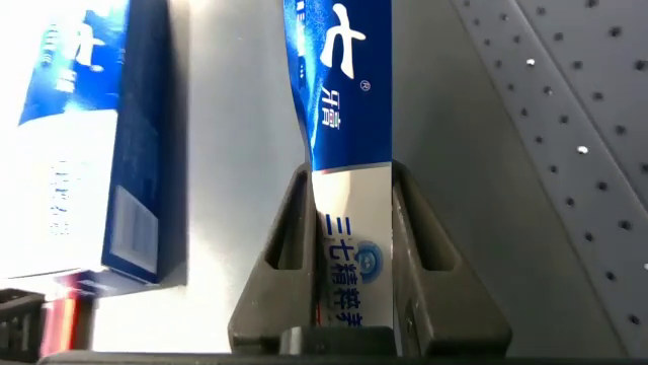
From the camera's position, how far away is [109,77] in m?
0.158

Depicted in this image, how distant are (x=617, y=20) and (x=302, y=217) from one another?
0.744 ft

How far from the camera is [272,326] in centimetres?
7.1

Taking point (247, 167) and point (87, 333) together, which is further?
point (247, 167)

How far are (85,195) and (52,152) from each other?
1.03 inches

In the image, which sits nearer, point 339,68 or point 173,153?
point 339,68

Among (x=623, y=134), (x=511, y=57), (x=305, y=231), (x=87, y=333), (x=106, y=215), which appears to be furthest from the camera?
(x=511, y=57)

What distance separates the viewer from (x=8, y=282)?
12.2 cm

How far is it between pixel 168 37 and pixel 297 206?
0.219 m

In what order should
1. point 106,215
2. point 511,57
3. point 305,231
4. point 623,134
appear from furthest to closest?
1. point 511,57
2. point 623,134
3. point 106,215
4. point 305,231

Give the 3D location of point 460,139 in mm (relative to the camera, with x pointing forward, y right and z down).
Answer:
(252, 106, -32)

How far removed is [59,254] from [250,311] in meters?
0.097

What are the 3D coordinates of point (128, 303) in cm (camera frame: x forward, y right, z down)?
(17.0, -10.2, 6.5)

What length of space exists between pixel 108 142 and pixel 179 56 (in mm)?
127

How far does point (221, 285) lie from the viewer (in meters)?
0.181

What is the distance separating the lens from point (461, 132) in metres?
0.255

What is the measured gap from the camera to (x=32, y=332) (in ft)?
0.515

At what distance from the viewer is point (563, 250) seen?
0.225 metres

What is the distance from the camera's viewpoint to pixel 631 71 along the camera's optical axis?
7.38 inches

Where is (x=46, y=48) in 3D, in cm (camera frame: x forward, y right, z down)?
(16.0, -13.7, -6.6)

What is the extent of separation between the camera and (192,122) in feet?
0.729

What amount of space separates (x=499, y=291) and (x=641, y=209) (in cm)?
9.5

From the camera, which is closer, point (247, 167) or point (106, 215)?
point (106, 215)
